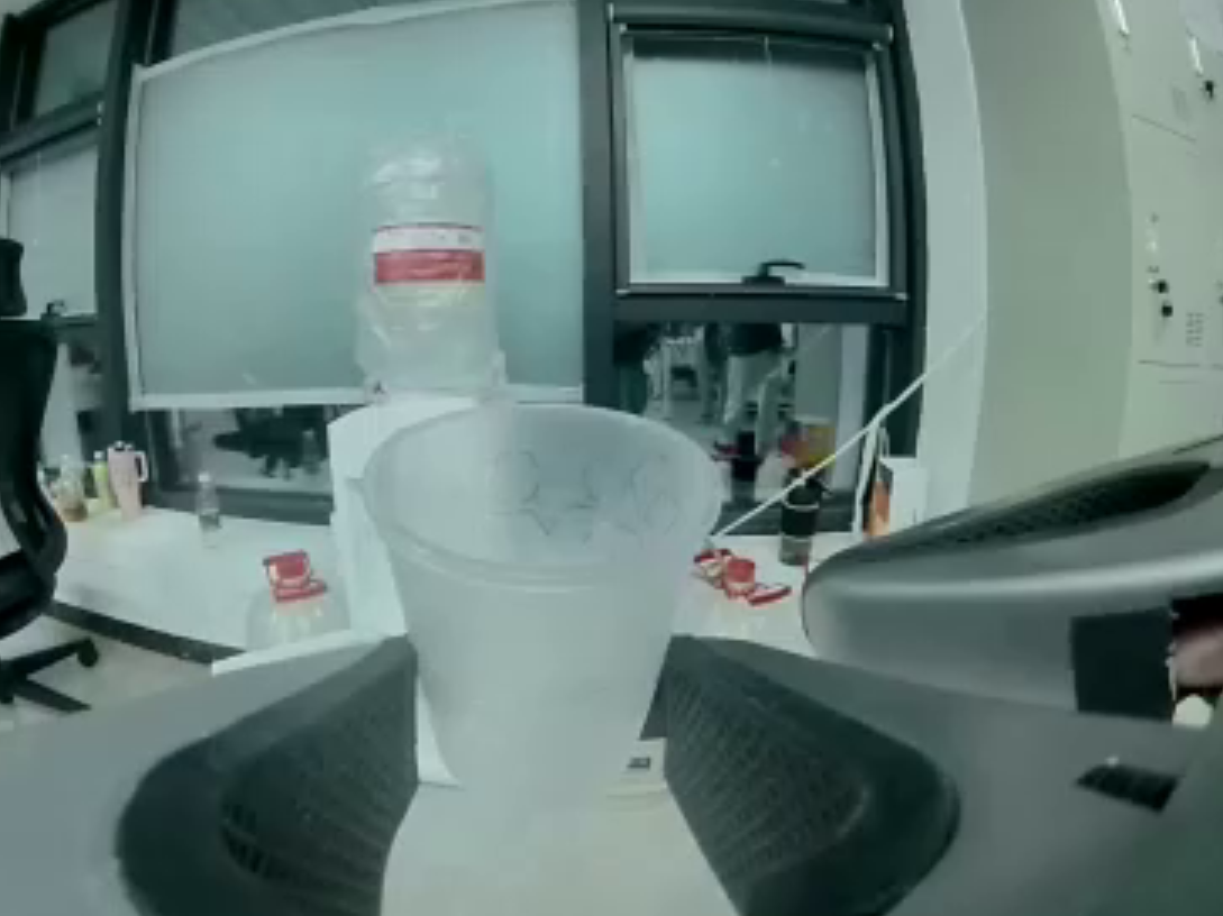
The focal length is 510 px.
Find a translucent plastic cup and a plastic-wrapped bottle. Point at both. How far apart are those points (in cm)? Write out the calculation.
Translucent plastic cup: pixel (544, 537), depth ≈ 11.6 cm
Plastic-wrapped bottle: pixel (429, 338), depth ≈ 85.6 cm
Offset in the image plane ≈ 23.2 cm
Depth offset = 85.6 − 11.6 = 74.0 cm
Distance = √(offset in the image plane² + depth offset²) = √(23.2² + 74.0²) = 77.6 cm
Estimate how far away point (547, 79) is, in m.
1.30
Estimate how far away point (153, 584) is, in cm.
129.1
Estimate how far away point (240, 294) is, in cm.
148.9
